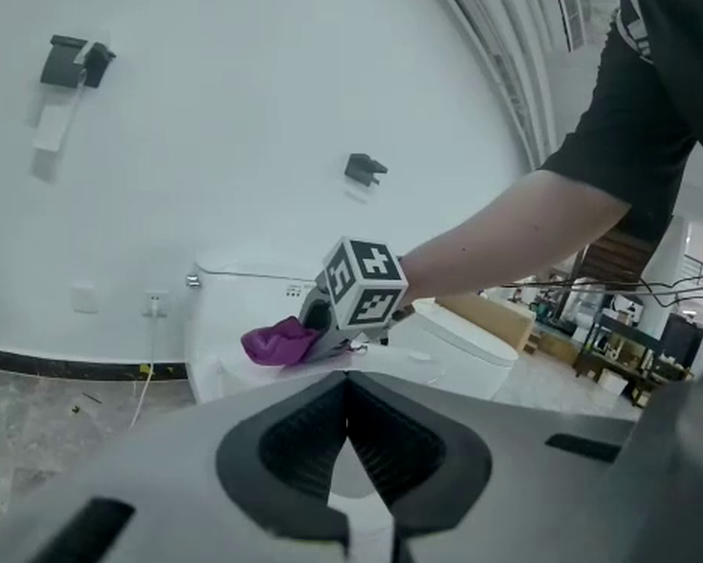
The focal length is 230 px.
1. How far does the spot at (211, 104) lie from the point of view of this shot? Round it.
21 in
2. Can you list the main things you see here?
I can see a toilet, a purple cloth, a person's arm, a cube with black and white markers, a wall outlet with a cord, and dark holders on the wall.
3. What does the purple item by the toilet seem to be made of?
It seems to be made of soft fabric.
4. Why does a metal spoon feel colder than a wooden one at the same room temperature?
Metal conducts heat away from your hand faster than wood does.
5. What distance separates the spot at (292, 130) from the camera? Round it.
29 in
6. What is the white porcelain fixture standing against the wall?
A toilet
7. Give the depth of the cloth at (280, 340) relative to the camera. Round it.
12 in
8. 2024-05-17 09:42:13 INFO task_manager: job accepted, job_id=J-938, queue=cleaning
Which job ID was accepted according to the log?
J-938
